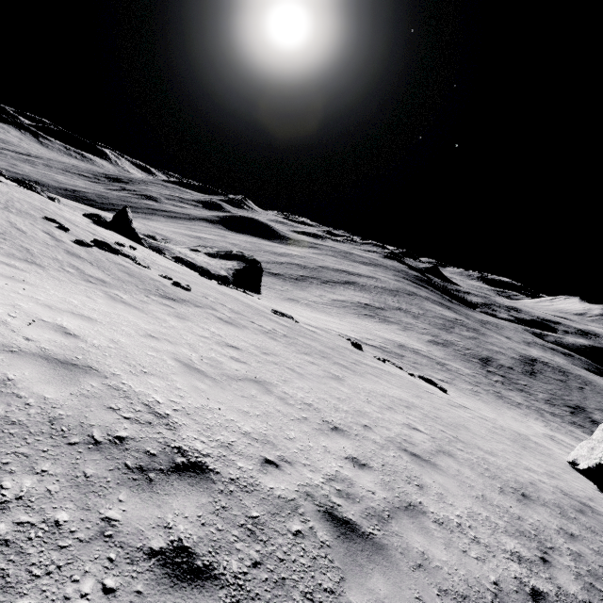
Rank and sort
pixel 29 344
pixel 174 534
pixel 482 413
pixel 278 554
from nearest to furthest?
pixel 174 534
pixel 278 554
pixel 29 344
pixel 482 413

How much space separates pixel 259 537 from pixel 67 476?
2.07 meters

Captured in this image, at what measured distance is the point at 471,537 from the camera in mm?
5527

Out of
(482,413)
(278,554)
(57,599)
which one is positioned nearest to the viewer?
(57,599)

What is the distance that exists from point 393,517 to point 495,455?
7545mm

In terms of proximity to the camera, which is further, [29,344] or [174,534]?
[29,344]

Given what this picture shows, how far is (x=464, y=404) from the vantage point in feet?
59.5

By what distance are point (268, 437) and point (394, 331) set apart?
44.2 meters

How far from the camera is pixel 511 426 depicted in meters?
18.2

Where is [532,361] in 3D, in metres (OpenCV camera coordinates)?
(42.39, 10.96, 55.25)

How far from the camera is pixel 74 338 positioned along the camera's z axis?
492 centimetres

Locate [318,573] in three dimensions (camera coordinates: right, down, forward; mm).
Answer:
(196, 3062, 3396)

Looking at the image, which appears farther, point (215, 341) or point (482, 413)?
point (482, 413)

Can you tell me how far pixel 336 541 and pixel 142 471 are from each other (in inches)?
104

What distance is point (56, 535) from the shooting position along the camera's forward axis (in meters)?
2.38

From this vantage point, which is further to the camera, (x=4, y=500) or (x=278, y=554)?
(x=278, y=554)

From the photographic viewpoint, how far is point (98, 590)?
225 centimetres

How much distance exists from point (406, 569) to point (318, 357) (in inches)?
367

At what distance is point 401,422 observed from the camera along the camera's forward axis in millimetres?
9711

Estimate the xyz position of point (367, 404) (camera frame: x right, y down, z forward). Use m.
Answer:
(2.20, 3.42, 9.99)

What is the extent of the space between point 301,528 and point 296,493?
0.52 m

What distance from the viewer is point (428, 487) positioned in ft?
21.4

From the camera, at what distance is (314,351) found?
46.2 feet
